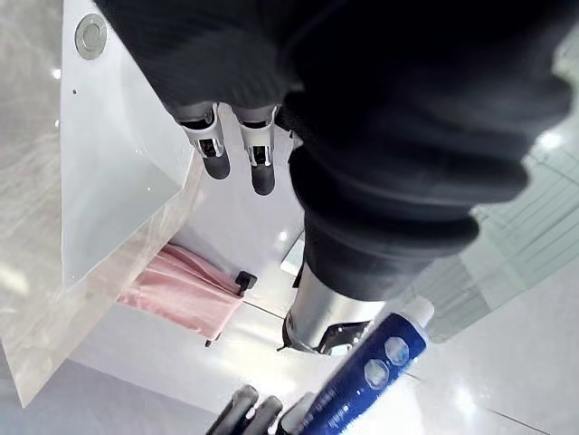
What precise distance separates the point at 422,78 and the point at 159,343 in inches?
47.04

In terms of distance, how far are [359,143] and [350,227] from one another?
21 millimetres

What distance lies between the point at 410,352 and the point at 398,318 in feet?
0.056

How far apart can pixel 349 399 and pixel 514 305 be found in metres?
0.844

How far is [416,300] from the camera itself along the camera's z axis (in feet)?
0.537

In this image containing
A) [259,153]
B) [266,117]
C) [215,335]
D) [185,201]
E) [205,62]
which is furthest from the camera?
[215,335]

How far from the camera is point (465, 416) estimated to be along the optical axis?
1.005 meters

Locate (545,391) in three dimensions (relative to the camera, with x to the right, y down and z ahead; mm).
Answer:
(840, 555, 902)

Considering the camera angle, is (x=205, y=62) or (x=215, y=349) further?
(x=215, y=349)

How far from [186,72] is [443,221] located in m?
0.082

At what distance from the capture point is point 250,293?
2.865 ft

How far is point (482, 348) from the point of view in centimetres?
82.9

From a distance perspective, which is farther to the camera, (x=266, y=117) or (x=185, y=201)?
(x=185, y=201)

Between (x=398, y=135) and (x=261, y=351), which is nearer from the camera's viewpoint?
(x=398, y=135)

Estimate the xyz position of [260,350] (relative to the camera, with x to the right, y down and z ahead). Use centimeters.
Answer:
(-13.4, 45.5, 100.6)

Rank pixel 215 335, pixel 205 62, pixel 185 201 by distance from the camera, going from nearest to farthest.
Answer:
pixel 205 62 < pixel 185 201 < pixel 215 335

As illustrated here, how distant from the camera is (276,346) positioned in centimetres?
99.2

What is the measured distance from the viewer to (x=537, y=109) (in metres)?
0.043

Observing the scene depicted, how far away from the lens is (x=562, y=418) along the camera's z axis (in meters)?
0.970

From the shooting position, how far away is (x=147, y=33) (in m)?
0.066

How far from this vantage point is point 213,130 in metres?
0.146

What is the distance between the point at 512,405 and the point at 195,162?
51.49 inches

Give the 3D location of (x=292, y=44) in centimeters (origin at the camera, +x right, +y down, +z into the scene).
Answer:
(-0.1, -3.5, 5.2)
